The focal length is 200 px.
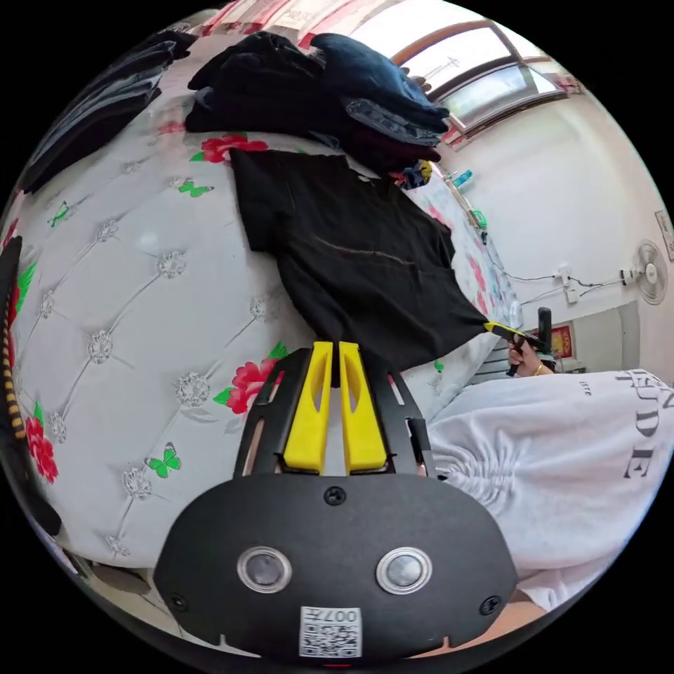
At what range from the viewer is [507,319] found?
1109 millimetres

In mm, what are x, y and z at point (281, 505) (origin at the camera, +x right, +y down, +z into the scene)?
(-16, 45, 43)

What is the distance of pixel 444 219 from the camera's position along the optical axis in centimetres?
68.8

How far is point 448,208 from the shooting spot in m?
0.815

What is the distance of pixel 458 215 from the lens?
91.7 centimetres

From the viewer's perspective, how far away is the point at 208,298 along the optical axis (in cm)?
17.4

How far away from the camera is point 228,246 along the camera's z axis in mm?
192

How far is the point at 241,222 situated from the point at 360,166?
1.327 ft

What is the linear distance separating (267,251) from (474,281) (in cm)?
83.2

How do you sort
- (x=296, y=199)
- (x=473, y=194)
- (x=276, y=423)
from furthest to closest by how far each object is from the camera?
(x=473, y=194), (x=296, y=199), (x=276, y=423)

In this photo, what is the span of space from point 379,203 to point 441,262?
0.232m

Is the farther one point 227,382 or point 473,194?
point 473,194

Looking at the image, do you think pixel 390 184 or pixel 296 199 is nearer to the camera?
pixel 296 199

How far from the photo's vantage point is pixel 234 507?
0.040m

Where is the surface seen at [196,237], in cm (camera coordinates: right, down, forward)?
(-16.3, -12.0, 17.1)

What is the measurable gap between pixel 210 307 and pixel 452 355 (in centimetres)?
46.2

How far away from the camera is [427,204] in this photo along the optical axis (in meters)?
0.607

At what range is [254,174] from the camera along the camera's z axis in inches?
8.24

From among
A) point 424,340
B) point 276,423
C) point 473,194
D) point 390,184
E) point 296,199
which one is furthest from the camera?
point 473,194

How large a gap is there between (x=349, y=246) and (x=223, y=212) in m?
0.191

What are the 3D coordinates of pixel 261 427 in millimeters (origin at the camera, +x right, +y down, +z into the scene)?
(-30, 33, 70)

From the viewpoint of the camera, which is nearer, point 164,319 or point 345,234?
point 164,319

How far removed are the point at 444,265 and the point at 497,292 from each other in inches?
37.58
